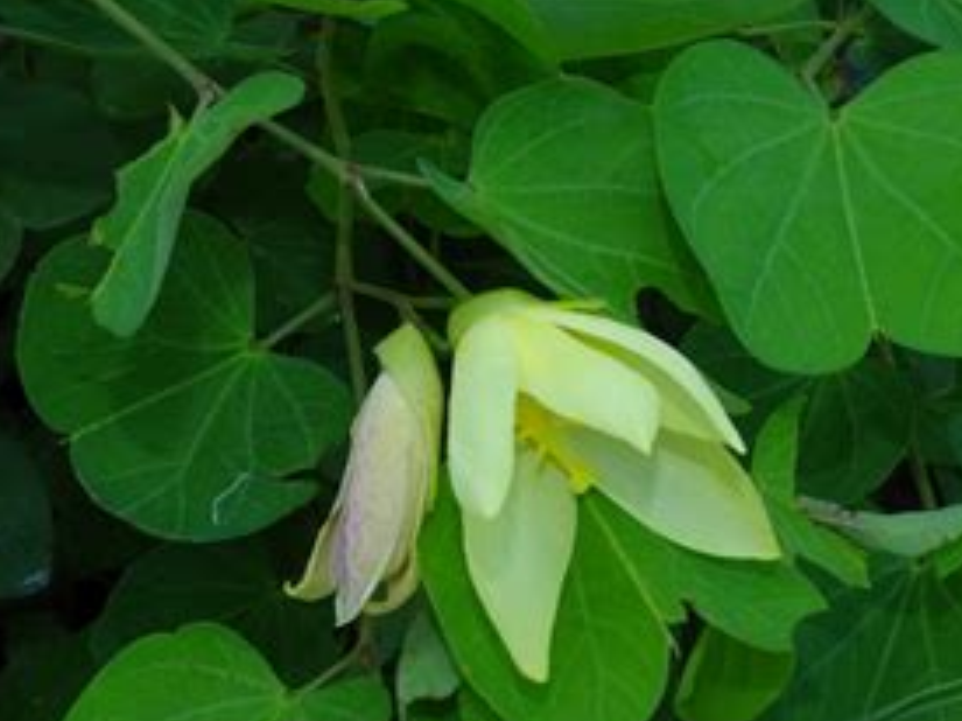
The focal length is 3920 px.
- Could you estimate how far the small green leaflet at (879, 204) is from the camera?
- 55.0 cm.
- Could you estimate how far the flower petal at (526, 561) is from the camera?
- 52.8 cm.
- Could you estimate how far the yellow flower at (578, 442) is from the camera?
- 53.1 cm.
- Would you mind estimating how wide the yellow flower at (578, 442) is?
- 4.9 cm.
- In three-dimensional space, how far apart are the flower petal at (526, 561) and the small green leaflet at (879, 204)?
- 7.3 cm.
